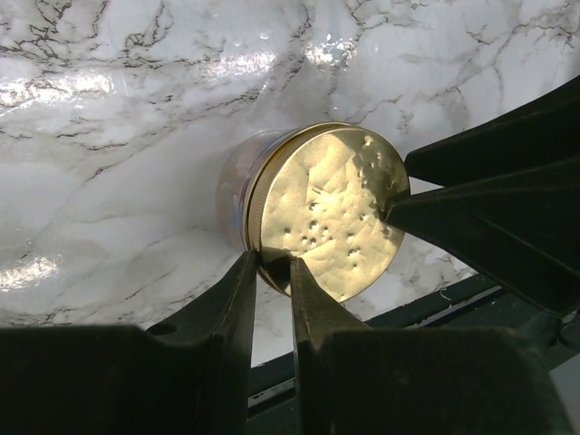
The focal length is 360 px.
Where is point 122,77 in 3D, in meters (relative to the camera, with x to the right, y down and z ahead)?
(-0.082, -0.070, 0.170)

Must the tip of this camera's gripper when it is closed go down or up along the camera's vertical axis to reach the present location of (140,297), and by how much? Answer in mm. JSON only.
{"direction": "down", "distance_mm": 23}

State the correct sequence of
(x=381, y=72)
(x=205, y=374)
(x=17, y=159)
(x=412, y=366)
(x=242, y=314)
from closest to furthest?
(x=412, y=366) < (x=205, y=374) < (x=242, y=314) < (x=17, y=159) < (x=381, y=72)

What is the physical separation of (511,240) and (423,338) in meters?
0.13

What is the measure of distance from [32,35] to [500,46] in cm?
29.9

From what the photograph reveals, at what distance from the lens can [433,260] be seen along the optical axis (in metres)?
0.29

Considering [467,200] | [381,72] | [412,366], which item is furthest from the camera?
[381,72]

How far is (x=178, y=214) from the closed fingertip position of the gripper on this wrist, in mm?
76

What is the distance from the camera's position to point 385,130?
0.24 m

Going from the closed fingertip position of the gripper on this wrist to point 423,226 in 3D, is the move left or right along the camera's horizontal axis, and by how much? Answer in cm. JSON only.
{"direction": "right", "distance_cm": 6.4}

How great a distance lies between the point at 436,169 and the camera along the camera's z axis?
0.18 metres

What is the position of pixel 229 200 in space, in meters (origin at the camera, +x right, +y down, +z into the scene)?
(-0.032, -0.011, 0.181)

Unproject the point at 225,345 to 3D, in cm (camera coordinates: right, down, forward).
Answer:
(-1.3, 2.4, 6.8)

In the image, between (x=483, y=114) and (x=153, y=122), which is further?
(x=483, y=114)

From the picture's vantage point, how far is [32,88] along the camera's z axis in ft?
0.51

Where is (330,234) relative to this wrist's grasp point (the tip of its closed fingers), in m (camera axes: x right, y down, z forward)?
(0.023, -0.013, 0.005)

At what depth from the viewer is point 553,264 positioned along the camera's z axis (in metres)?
0.14

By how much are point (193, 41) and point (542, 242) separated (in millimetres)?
182

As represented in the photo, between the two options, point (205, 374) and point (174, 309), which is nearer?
point (205, 374)

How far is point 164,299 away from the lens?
0.664 feet

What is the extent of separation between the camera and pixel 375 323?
0.910 feet

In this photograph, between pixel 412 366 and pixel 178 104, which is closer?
pixel 412 366

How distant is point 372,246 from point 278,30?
0.13m

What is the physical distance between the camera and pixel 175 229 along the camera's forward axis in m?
0.20

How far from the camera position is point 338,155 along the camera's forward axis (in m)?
0.15

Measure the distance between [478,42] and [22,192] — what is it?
0.30m
